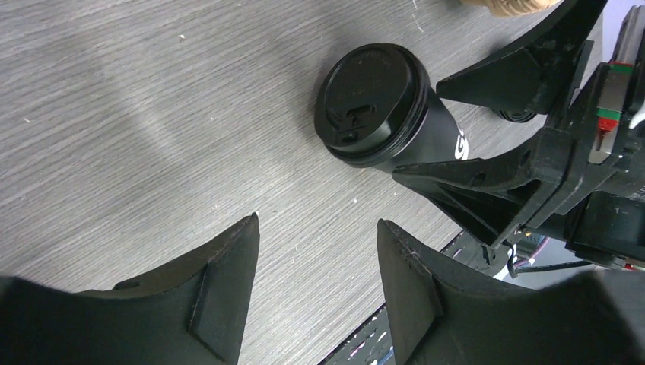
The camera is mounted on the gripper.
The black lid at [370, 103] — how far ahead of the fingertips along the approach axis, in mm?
99 mm
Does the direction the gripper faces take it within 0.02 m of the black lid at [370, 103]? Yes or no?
no
